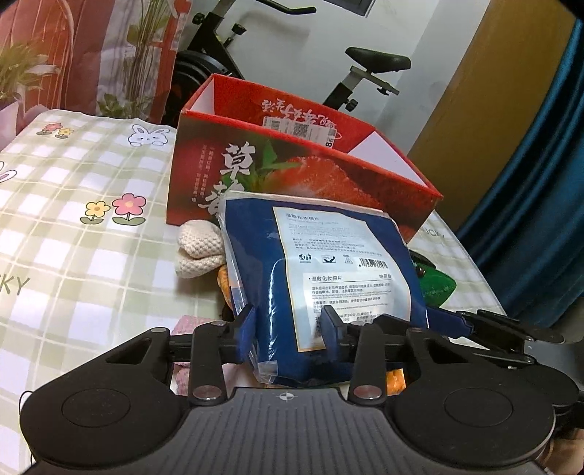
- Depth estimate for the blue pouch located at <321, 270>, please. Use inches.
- 5.6 in
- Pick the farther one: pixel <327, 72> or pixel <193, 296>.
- pixel <327, 72>
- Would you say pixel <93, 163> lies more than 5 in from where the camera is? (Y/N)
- Y
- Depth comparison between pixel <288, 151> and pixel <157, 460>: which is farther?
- pixel <288, 151>
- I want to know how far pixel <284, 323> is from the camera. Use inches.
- 5.2 in
